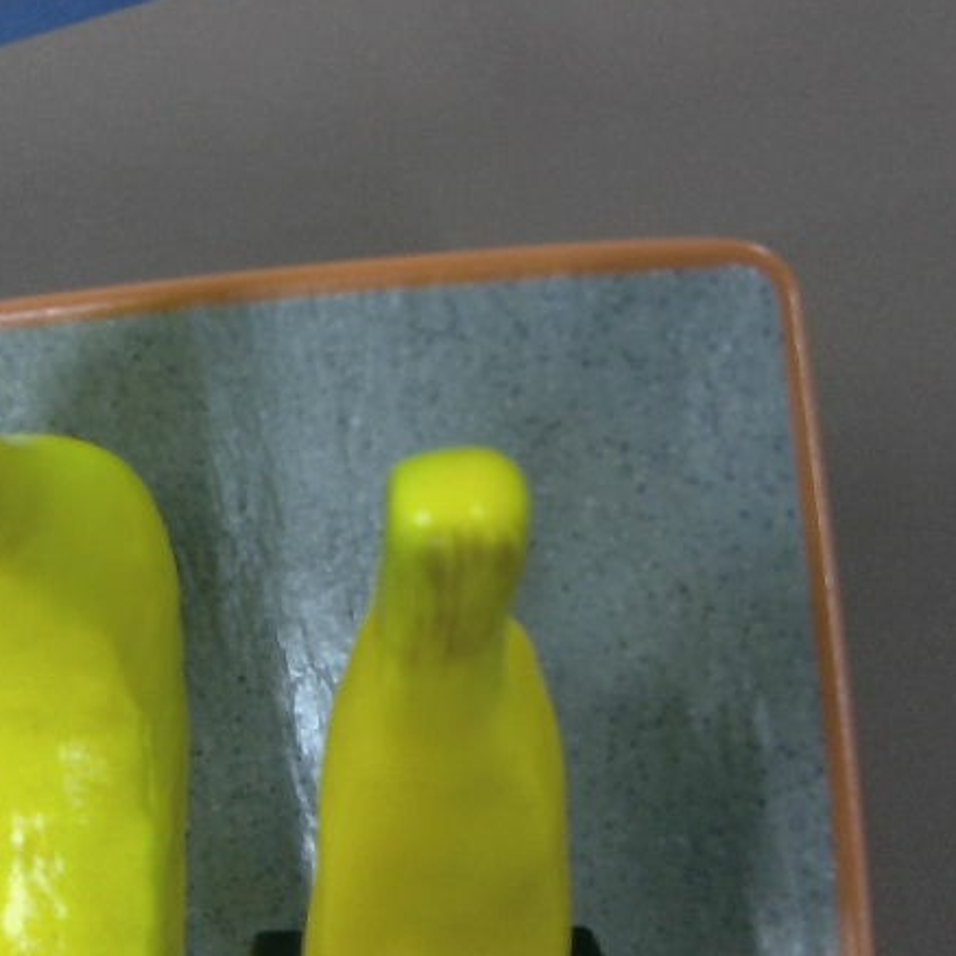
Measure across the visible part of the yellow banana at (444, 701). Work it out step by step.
Actual size ≈ 2.6 cm
Edges: (337, 701), (551, 701)
Apparent size = 551 − 337 = 214 px
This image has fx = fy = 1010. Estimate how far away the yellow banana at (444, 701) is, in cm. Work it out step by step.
Distance = focal length × actual size ÷ apparent size = 1010 × 2.6 ÷ 214 = 12.3 cm
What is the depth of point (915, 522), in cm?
19.6
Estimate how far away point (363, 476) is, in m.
0.156
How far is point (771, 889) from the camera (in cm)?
14.7
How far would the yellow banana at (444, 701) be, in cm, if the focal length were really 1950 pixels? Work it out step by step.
Distance = focal length × actual size ÷ apparent size = 1950 × 2.6 ÷ 214 = 23.7 cm
